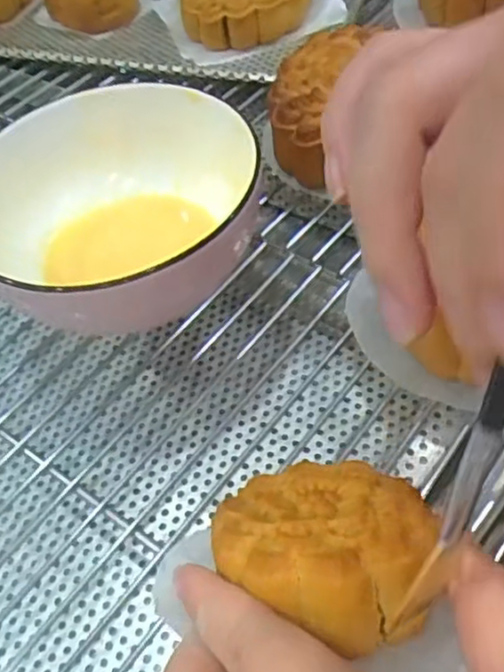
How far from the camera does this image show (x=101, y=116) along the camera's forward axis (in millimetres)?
304

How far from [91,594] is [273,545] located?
0.110m

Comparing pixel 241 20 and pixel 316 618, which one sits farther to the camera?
pixel 241 20

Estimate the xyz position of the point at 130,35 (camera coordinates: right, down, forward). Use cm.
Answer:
(-7.8, -19.2, 45.8)

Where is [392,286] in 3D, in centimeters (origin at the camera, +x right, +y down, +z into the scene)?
(2.9, -1.0, 14.8)

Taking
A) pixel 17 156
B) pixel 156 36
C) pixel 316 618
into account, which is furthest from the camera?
pixel 156 36

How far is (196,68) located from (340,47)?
106mm

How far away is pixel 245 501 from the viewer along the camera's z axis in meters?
0.200

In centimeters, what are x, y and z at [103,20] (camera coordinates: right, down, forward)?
(-9.4, -20.0, 45.5)

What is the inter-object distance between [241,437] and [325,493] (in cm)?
9.8

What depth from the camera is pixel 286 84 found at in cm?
33.8

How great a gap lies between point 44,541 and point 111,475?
0.117 ft

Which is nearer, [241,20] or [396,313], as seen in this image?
[396,313]

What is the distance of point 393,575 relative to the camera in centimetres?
17.0

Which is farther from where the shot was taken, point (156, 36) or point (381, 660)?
point (156, 36)

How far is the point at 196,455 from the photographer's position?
28.6 cm

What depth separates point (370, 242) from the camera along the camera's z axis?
0.146 m

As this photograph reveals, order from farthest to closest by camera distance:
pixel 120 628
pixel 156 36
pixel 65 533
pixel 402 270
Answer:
pixel 156 36, pixel 65 533, pixel 120 628, pixel 402 270

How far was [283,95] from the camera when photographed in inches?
13.18

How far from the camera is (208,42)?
1.413ft

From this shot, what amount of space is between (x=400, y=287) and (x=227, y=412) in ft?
0.522

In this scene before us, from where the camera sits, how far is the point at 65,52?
0.444 meters

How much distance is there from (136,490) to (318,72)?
206mm
